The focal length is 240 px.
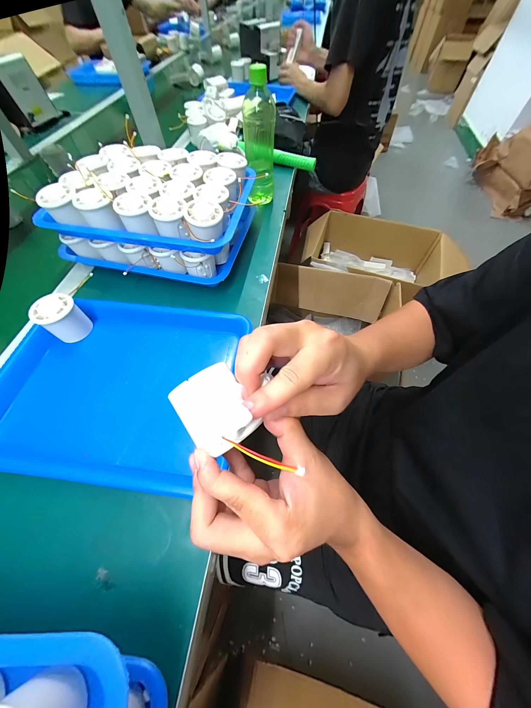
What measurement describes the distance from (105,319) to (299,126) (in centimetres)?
85.5

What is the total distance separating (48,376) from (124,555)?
0.268m

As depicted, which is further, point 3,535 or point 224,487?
point 3,535

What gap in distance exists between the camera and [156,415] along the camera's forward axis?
1.213 feet

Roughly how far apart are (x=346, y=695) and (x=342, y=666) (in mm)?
226

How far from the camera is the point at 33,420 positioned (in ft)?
1.029

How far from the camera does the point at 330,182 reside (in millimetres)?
1113

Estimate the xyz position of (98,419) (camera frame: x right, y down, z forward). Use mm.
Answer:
(-238, 92, 338)

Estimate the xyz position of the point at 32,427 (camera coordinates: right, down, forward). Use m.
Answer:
(-0.302, 0.095, 0.308)

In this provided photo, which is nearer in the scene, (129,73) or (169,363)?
(169,363)

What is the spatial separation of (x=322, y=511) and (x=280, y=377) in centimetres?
9.9

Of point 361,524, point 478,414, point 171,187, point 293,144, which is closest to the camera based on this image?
point 361,524

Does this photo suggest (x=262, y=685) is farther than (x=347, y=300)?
No

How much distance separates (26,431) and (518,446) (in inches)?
20.88

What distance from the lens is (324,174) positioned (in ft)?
3.478

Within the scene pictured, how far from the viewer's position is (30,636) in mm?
161

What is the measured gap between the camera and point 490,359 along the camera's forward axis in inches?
8.94

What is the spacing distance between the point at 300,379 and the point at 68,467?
30.1cm

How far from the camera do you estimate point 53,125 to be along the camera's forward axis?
84.8cm

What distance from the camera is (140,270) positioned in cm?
41.9

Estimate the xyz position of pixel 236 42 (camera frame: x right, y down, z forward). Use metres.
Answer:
(-0.141, -1.508, 1.151)

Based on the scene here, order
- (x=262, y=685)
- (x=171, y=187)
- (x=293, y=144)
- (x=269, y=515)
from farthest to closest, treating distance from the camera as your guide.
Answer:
1. (x=293, y=144)
2. (x=262, y=685)
3. (x=171, y=187)
4. (x=269, y=515)

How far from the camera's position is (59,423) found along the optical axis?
0.318m
